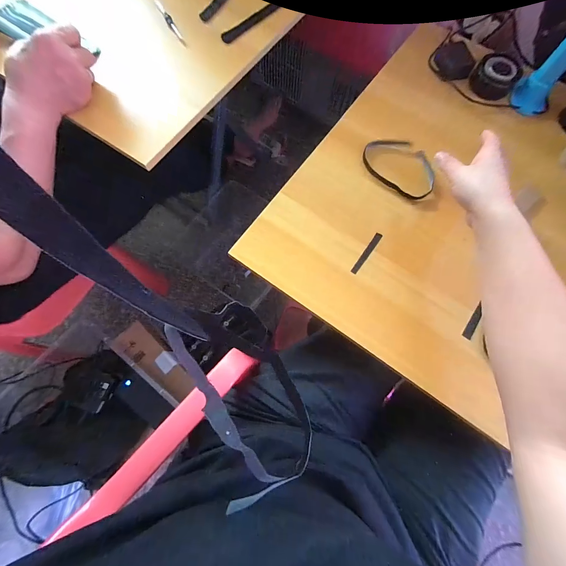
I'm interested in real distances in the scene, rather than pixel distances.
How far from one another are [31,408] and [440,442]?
74.8cm

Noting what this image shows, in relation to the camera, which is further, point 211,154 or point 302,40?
point 302,40

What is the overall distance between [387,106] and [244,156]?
22.87 inches

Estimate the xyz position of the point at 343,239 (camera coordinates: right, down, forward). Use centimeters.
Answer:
(8.8, -6.3, 40.4)

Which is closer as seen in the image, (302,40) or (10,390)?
(10,390)

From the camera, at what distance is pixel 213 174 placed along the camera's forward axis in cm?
81.5

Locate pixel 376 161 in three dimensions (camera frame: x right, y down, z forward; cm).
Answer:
(14.9, -19.3, 44.8)

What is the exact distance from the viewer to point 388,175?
1.452ft

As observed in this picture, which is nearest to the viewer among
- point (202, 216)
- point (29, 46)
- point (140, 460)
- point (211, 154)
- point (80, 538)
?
point (80, 538)

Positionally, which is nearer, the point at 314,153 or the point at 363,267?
the point at 363,267

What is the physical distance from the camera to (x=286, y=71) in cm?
96.9

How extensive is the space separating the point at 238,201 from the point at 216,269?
0.731ft

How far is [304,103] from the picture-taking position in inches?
39.92

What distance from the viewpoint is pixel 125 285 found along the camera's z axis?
0.147 m

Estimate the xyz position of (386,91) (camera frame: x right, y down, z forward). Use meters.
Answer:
(0.192, -0.357, 0.521)

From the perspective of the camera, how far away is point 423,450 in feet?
1.268

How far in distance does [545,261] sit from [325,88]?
98.5 cm

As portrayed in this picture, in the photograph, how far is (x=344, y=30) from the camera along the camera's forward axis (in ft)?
2.857

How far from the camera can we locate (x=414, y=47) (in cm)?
55.3

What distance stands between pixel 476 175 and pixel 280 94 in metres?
0.934

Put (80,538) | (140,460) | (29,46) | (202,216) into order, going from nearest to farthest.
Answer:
(80,538), (140,460), (29,46), (202,216)

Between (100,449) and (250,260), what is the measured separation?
551mm

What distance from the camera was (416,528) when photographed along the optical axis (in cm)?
35.8
